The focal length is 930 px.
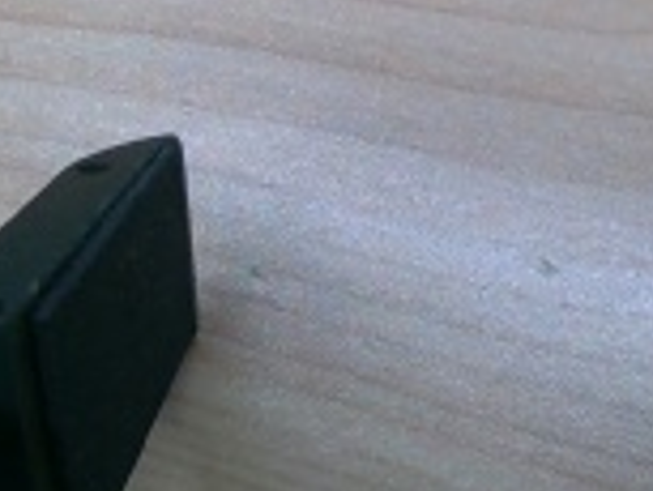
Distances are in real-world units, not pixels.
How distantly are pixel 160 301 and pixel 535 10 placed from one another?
0.065 metres

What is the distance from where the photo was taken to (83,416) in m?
0.066

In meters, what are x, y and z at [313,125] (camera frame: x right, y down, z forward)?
(-0.001, -0.015, 0.115)

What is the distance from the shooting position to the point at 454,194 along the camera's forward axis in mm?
109

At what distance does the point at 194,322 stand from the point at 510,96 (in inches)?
1.83

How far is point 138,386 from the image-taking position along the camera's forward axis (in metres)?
0.076

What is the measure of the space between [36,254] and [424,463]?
0.159 ft

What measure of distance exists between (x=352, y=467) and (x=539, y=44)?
0.057 meters

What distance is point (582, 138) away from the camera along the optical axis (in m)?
0.110

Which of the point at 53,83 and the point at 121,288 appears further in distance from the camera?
the point at 53,83

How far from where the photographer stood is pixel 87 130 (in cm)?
11.8

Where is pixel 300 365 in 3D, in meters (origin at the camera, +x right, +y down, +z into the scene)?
(-0.002, 0.013, 0.103)

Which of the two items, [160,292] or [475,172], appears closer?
[160,292]

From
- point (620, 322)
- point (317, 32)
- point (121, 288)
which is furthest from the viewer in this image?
point (317, 32)

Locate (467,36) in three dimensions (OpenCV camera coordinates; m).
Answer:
(0.018, -0.027, 0.117)

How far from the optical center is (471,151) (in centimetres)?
11.1

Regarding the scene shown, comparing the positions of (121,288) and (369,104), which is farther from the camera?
(369,104)

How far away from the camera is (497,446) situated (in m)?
0.097

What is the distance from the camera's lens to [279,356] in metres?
0.103

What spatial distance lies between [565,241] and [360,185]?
0.025 metres

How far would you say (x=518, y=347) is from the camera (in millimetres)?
100

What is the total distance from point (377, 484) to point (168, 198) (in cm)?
3.7

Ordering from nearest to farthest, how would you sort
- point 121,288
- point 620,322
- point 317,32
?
point 121,288
point 620,322
point 317,32
